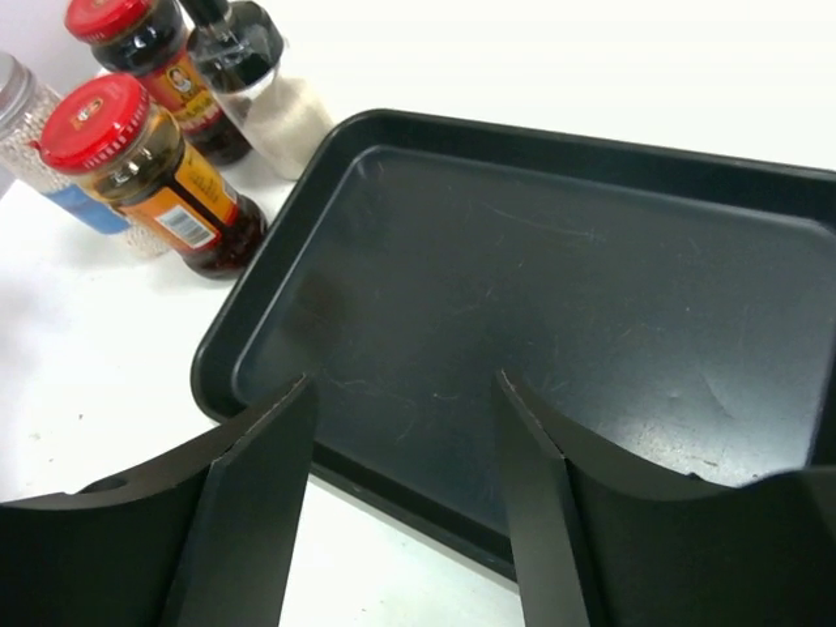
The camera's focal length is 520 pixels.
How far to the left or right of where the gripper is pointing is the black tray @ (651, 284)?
Right 13.3 centimeters.
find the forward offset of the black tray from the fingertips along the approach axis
11.3 centimeters.
